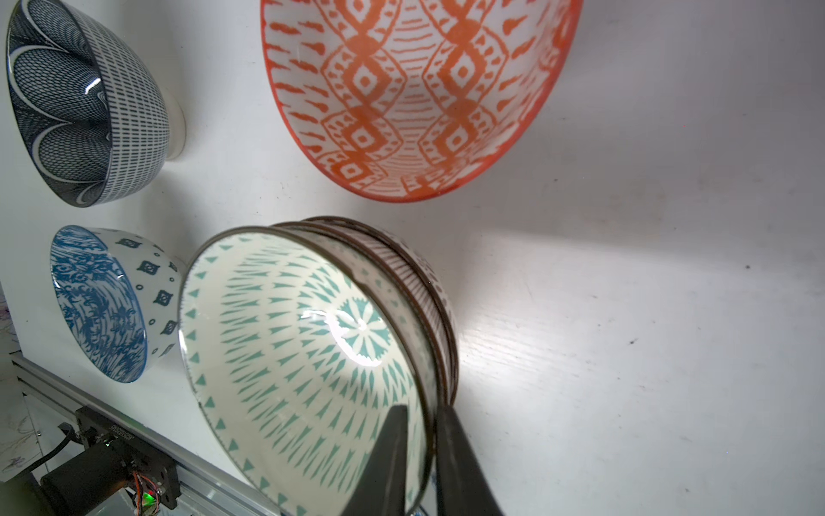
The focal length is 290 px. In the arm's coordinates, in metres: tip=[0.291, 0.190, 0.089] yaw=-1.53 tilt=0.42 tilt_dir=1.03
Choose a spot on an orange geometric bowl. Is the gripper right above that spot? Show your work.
Orange geometric bowl: pixel (410, 87)
Spot straight below the gripper: (464, 316)
Gap right in the image ~ -0.031 m
Gap up in the image ~ 0.114 m
Image right, in the arm's axes = (cos(yaw), sin(yaw)) = (cos(-1.53), sin(-1.53)) = (0.041, -0.999)
Image up, in the arm's axes = (-sin(yaw), cos(yaw)) = (0.999, 0.041)
Move = gap right * image right + gap up * image up = -0.031 * (0.041, -0.999) + 0.114 * (0.999, 0.041) = (0.113, 0.036) m
Target = tip + move = (0.291, 0.190) + (0.113, 0.036) = (0.404, 0.226) m
Length of the move = sqrt(0.113**2 + 0.036**2) = 0.119 m
Lined up (within 0.02 m)? 0.119 >= 0.02, so no
